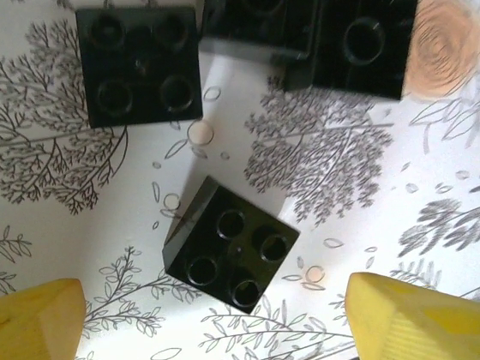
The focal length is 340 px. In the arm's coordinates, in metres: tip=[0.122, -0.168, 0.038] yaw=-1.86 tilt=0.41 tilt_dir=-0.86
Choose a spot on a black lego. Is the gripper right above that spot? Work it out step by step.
Black lego: pixel (227, 247)
Going straight down, the gripper lands at: (210, 284)
Gap right in the image: about 0.006 m
Gap up in the image: about 0.011 m
Image right, in the arm's axes = (cos(yaw), sin(yaw)) = (cos(-1.86), sin(-1.86)) = (-0.285, -0.958)
Image up, in the arm's axes = (-sin(yaw), cos(yaw)) = (0.958, -0.285)
Move = gap right * image right + gap up * image up = 0.006 * (-0.285, -0.958) + 0.011 * (0.958, -0.285) = (0.009, -0.009) m
Target = tip + move = (0.122, -0.168) + (0.009, -0.009) = (0.131, -0.177) m
Distance to move = sqrt(0.009^2 + (-0.009)^2) = 0.013 m
Lined up (within 0.02 m)? 0.013 < 0.02, so yes
